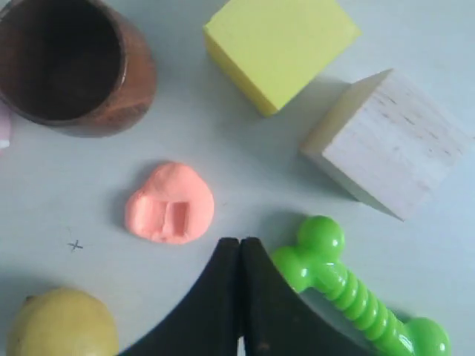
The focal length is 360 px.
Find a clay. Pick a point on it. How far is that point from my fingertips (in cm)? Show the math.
Where the fingertips would meet: pixel (241, 265), depth: about 12.0 cm
Clay: pixel (171, 211), depth: about 24.8 cm
Forward = object depth - fingertip depth = 24.8 - 12.0 = 12.8 cm
Right of the fingertips: about -4.6 cm
Down from the fingertips: about -0.1 cm
Distance = sqrt(forward^2 + right^2 + down^2) = sqrt(12.8^2 + (-4.6)^2 + (-0.1)^2) = 13.6 cm
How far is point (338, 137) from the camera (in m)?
0.205
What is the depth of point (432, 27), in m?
0.264
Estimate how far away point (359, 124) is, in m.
0.205
